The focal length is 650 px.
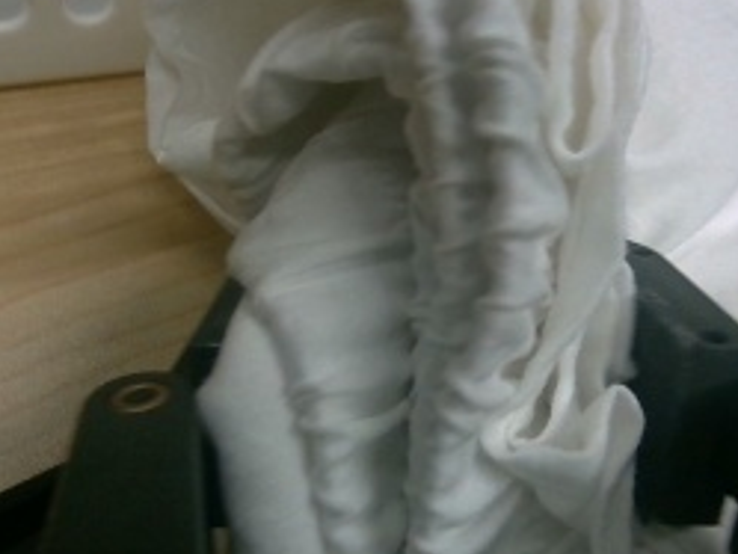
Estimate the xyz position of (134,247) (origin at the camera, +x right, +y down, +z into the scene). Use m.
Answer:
(-0.044, -0.006, 0.123)

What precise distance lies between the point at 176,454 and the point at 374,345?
0.03 metres

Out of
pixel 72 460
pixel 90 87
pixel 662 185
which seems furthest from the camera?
pixel 90 87

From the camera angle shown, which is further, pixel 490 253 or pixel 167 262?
pixel 167 262

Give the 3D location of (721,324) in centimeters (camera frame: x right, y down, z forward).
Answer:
(4.1, 0.5, 7.3)

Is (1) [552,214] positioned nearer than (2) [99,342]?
Yes

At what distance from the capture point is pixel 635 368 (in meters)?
0.08

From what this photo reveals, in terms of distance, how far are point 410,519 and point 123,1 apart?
107 millimetres

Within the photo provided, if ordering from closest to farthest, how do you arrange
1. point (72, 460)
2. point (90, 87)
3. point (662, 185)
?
point (72, 460) < point (662, 185) < point (90, 87)

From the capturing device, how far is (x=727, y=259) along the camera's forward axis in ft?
0.36

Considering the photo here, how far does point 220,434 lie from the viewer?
73 millimetres

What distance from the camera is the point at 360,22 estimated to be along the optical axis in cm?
7.1

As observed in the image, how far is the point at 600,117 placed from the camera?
0.07m

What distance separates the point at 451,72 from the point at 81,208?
0.09m

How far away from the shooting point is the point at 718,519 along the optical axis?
0.243 ft

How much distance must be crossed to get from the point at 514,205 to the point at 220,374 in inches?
1.54

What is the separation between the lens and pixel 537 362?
7.2 centimetres

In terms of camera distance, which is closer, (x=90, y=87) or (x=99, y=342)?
(x=99, y=342)

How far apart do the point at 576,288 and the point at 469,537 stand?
0.102 feet

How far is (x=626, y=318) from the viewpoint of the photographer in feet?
0.25

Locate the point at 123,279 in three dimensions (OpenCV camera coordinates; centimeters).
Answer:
(-4.5, 0.0, 11.9)

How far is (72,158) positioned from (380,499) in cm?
9.4

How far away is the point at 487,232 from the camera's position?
0.07 meters
